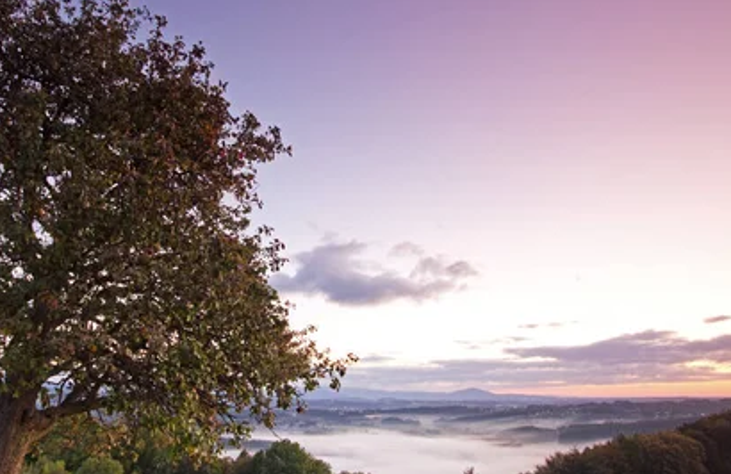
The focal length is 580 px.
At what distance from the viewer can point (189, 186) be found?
1335 centimetres

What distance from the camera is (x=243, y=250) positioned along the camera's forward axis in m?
13.7

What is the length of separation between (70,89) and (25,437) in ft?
28.1

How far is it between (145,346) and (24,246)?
3.21 m

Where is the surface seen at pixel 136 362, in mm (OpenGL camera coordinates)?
(-5027, -2759, -12193)

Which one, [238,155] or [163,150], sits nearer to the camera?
[163,150]

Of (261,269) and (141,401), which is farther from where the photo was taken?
(261,269)

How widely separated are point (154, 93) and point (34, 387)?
23.9 feet

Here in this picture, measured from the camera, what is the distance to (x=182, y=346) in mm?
11377

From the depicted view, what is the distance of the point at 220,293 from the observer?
12206 mm

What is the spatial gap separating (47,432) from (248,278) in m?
7.86

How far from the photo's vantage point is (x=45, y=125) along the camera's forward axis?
12724 millimetres

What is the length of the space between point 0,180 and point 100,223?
2.81 meters

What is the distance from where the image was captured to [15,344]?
412 inches

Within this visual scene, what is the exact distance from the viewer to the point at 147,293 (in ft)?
39.2

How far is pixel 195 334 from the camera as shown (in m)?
12.3

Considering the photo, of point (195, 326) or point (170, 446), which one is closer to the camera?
point (195, 326)

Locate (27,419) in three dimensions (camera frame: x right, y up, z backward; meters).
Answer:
(-8.38, -4.53, -13.45)

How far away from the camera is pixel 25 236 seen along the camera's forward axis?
10.4m

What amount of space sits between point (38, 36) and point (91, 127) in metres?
2.39

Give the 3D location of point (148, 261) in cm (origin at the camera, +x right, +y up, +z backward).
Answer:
(-457, -51, -1182)
